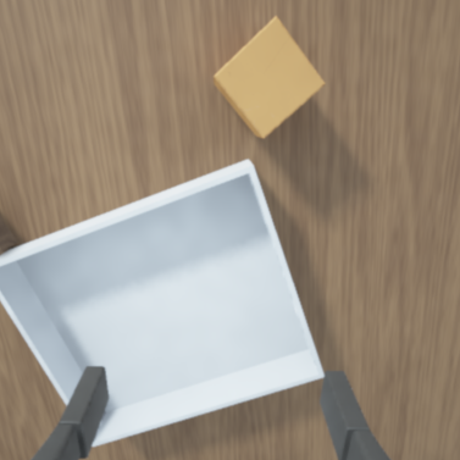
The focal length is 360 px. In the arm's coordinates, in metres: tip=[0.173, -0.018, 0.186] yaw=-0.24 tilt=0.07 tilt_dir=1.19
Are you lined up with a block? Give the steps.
Block: at (267, 79)
Going straight down, the gripper lands at: (214, 289)
Offset right in the image ≈ 0.021 m
Offset up in the image ≈ 0.119 m
Image right, in the arm's axes = (cos(yaw), sin(yaw)) = (cos(-0.24), sin(-0.24)) = (0.971, -0.238)
Image up, in the arm's axes = (-sin(yaw), cos(yaw)) = (0.238, 0.971)
Move = offset right × image right + offset up × image up = 0.021 × (0.971, -0.238) + 0.119 × (0.238, 0.971) = (0.049, 0.111) m
New position = tip + move = (0.173, -0.018) + (0.049, 0.111) = (0.222, 0.093) m
Length of the move = √(0.049² + 0.111²) = 0.121 m
Lined up (within 0.02 m)? 0.121 ≥ 0.02, so no
